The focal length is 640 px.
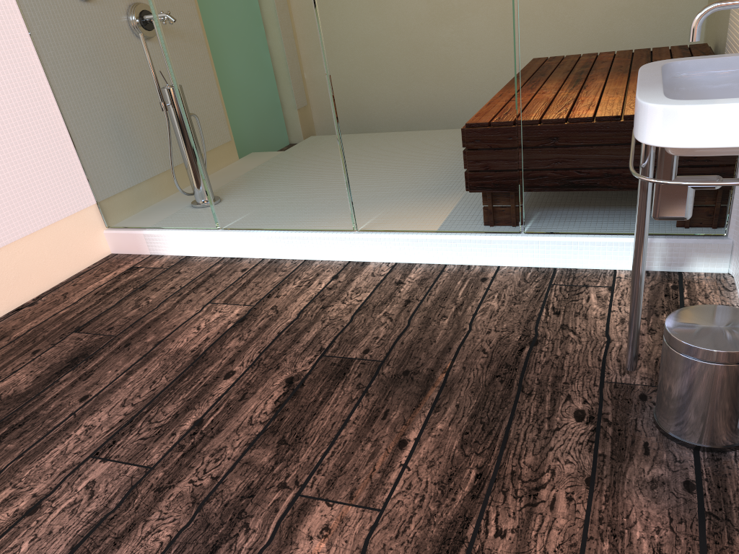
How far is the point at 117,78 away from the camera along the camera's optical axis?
2709 mm

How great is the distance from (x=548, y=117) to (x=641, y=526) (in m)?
1.40

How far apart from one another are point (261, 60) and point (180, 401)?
1337 mm

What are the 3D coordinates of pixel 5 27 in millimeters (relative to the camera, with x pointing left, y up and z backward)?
(1508, 1139, -2649)

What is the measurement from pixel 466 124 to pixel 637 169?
60 cm

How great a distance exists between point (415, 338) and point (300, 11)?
1.25m

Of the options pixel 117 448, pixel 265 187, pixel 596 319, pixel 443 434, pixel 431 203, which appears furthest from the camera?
pixel 265 187

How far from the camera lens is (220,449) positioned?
170 centimetres

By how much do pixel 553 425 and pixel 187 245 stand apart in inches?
79.7

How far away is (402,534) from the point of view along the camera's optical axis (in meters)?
1.38

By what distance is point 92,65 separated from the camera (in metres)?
2.72

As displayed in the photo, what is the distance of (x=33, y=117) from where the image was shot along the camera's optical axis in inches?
109

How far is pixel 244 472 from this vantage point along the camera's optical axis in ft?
5.28

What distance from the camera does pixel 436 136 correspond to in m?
2.35

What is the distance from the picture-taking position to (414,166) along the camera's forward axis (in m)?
2.44

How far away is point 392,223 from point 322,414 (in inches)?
41.7

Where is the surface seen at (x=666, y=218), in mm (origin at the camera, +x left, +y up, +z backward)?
(-767, 218, -1651)

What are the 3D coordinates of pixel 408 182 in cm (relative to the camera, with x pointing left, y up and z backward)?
(-15, 47, -248)

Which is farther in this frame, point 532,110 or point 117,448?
point 532,110

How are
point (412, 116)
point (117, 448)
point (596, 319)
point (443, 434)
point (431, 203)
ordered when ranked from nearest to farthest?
point (443, 434) < point (117, 448) < point (596, 319) < point (412, 116) < point (431, 203)

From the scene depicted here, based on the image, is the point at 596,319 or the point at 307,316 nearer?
the point at 596,319

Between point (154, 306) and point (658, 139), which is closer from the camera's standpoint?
point (658, 139)

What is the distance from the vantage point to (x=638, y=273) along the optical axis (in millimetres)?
1551
